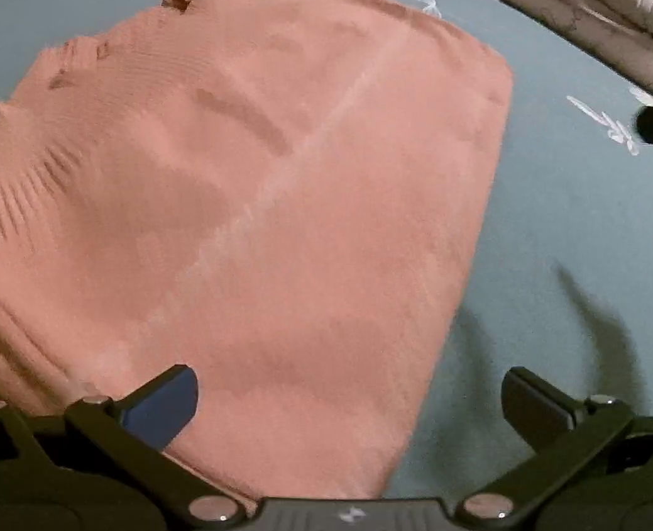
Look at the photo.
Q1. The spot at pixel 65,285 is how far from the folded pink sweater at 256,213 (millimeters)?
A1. It's about 87mm.

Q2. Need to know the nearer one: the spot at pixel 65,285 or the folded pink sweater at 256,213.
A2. The spot at pixel 65,285, it seems.

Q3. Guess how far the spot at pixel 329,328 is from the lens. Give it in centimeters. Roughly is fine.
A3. It's roughly 18cm from the lens.

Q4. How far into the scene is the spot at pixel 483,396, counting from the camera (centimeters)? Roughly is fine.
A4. Looks like 20cm.

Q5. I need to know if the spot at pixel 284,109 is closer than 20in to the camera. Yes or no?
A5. Yes

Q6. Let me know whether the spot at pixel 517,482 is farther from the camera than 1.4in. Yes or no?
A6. Yes

